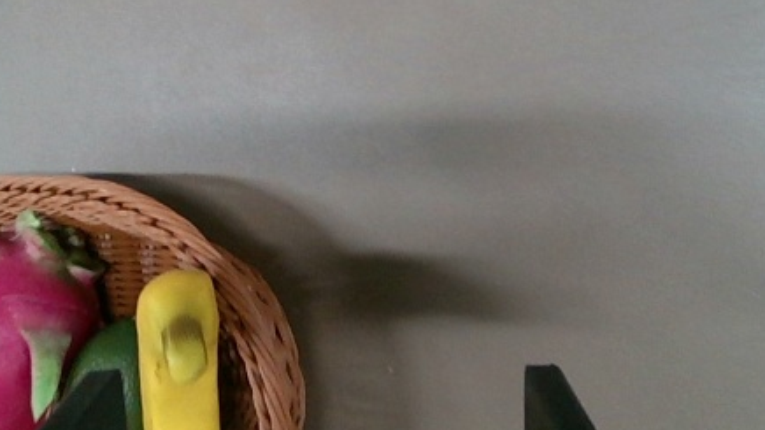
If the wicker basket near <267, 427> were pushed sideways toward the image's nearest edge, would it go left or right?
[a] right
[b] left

[b]

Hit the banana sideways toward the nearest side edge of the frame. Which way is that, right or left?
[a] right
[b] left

[b]

